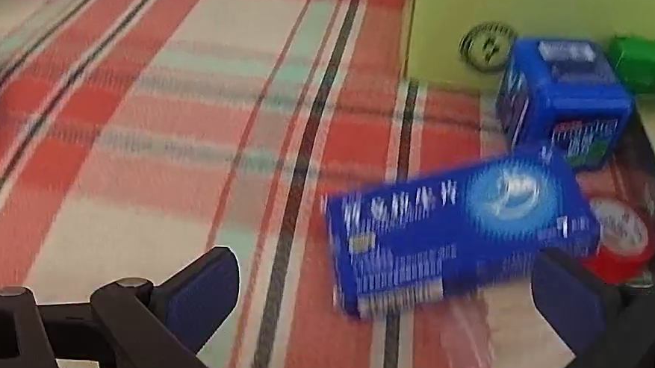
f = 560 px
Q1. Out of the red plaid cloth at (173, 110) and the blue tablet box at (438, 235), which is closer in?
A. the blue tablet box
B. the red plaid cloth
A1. A.

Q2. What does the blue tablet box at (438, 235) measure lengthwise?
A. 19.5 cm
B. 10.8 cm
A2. B.

